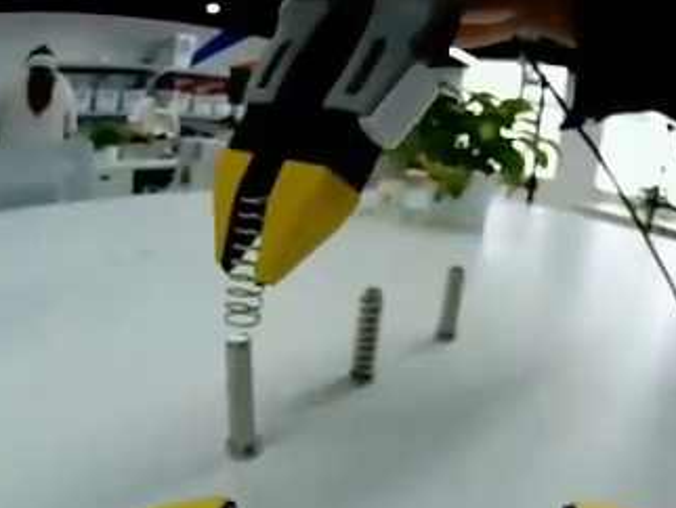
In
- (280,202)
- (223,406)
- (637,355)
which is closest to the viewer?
(280,202)

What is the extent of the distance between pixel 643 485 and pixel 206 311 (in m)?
0.339

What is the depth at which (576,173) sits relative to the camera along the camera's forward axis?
162.50 inches

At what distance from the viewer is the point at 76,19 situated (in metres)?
3.681

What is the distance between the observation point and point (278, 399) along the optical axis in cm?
24.2

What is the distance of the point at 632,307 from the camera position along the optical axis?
1.573 ft

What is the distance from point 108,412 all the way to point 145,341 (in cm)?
9.4

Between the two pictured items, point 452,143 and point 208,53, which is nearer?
point 452,143

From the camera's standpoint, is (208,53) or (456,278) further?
(208,53)

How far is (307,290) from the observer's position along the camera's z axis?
43.9 cm

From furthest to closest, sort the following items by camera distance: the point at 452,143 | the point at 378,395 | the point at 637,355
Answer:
the point at 452,143 → the point at 637,355 → the point at 378,395

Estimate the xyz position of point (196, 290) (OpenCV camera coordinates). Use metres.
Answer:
(-0.137, 0.033, 0.412)

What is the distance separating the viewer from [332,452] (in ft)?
0.650

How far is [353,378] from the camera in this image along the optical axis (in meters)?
0.272

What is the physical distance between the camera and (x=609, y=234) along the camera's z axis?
124.3cm

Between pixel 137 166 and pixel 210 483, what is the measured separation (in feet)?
10.096

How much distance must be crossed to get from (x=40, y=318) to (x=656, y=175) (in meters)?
4.448

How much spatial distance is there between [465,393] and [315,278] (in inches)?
10.05

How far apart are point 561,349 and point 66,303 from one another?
17.44 inches

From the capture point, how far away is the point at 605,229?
1319mm

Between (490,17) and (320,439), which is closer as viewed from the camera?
(490,17)

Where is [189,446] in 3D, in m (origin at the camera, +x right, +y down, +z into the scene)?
(-0.075, 0.090, 0.193)

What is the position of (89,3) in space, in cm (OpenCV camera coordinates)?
(-277.2, -271.6, 367.2)
